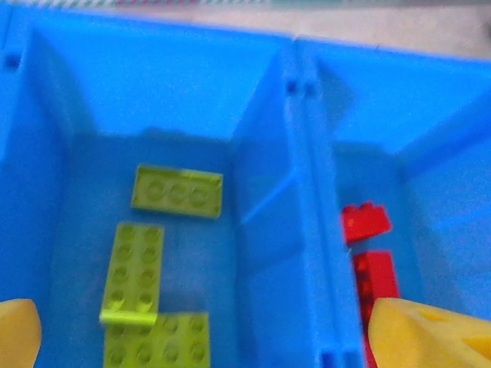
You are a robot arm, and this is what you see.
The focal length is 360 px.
After rotating the image 360 degrees, is the red lego at 364,223 on the right or left of the lime-green lego at 170,190? -> right
Suppose the red lego at 364,223 is moved to where the lime-green lego at 170,190 now sits. Which way does it go in the image, right or left? -> left
